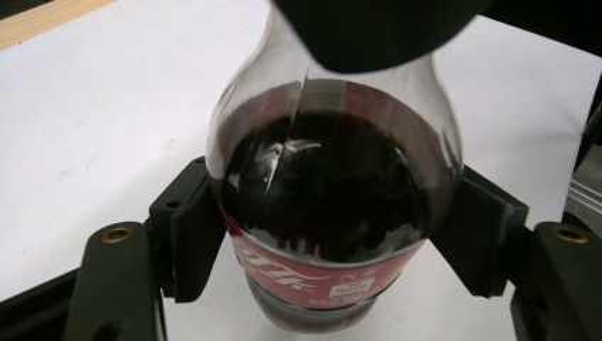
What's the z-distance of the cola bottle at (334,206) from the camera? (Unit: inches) Approximately 2.6 in
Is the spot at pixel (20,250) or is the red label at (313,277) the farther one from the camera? The spot at pixel (20,250)
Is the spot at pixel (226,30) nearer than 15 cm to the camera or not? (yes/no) No
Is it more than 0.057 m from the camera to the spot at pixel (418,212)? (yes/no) Yes
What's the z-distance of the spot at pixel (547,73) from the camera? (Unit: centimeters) Approximately 33.0 cm
